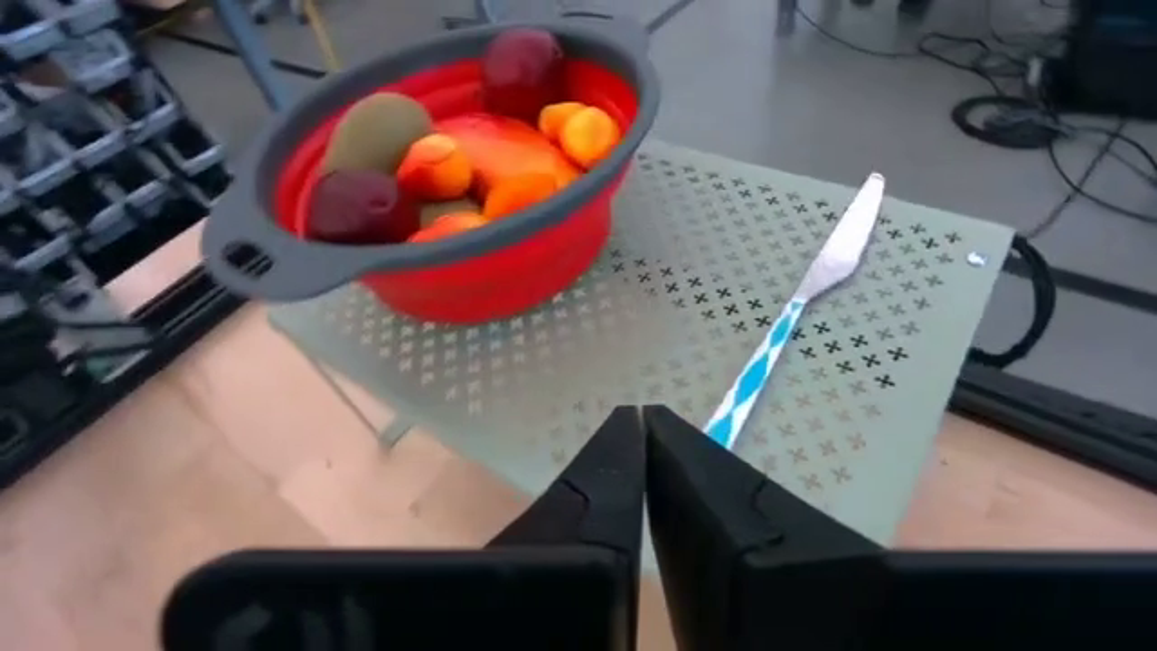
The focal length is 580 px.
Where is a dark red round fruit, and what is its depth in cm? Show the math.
Location: (525, 64)
Opposite edges: (483, 75), (559, 75)
Apparent size = 559 - 483 = 76 px
Physical size ≈ 4.2 cm
Distance from the camera = focal length × physical size / apparent size = 580 × 4.2 / 76 = 32.1 cm
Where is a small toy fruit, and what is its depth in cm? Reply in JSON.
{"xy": [452, 154], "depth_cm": 27.3}
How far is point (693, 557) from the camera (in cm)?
7.2
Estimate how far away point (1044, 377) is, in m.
1.327
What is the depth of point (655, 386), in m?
0.254
